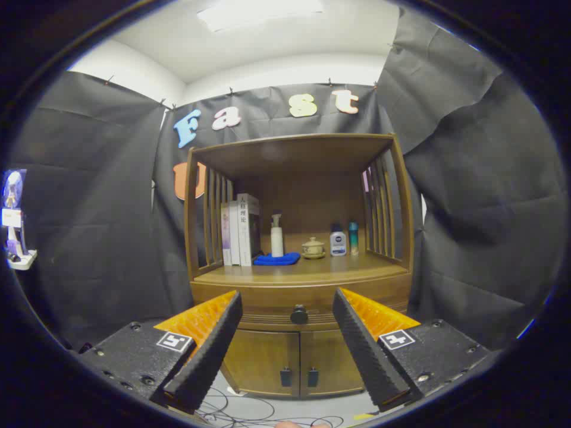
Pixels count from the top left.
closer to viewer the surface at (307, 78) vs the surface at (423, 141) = The surface at (423, 141)
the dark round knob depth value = 33.6 centimetres
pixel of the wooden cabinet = (299, 279)
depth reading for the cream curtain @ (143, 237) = No cream curtain in this image
